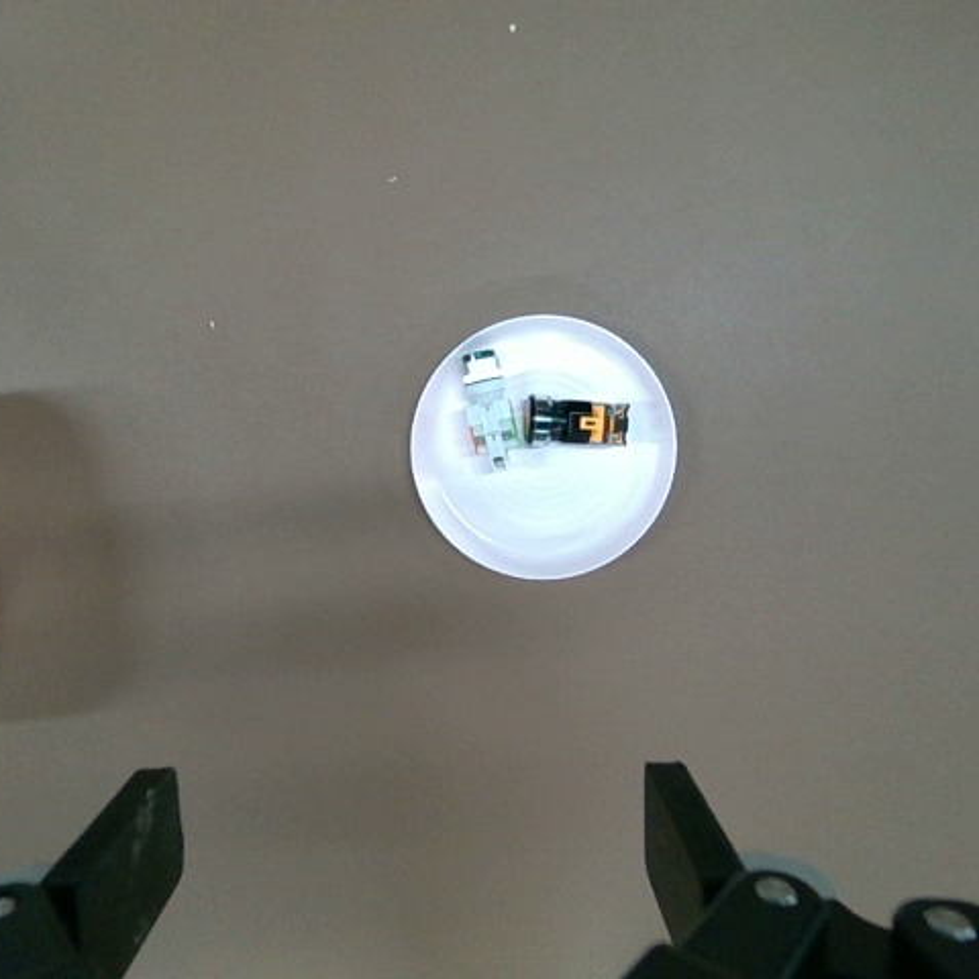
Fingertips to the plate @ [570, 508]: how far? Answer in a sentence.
Measured at the fingertips, my distance to the plate @ [570, 508] is 41.6 cm.
